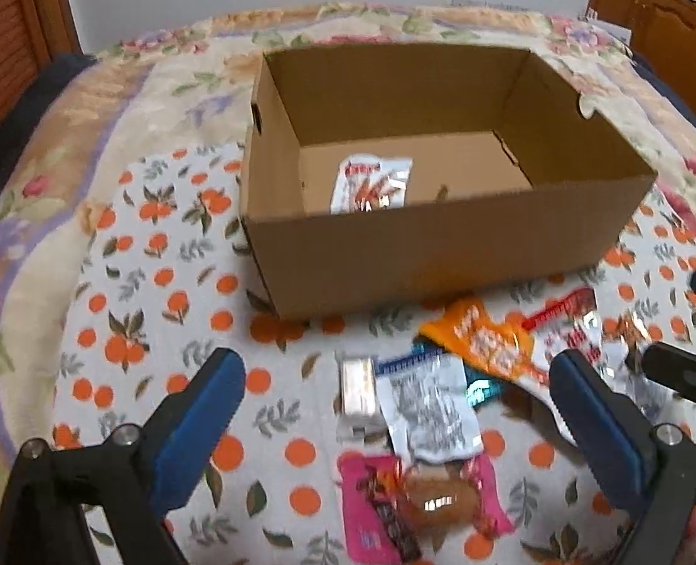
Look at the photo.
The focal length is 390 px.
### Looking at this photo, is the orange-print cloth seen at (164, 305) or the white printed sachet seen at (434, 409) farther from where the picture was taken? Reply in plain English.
the orange-print cloth

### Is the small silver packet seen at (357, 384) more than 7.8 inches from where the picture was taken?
Yes

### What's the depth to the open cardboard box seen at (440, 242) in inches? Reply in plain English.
Looks like 9.5 inches.

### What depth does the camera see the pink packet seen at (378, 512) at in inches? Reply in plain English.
It's roughly 8.3 inches from the lens.

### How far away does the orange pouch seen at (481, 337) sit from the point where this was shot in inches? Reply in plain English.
Estimated at 10.8 inches.

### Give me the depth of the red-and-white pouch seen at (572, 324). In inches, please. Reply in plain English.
About 10.9 inches from the camera.

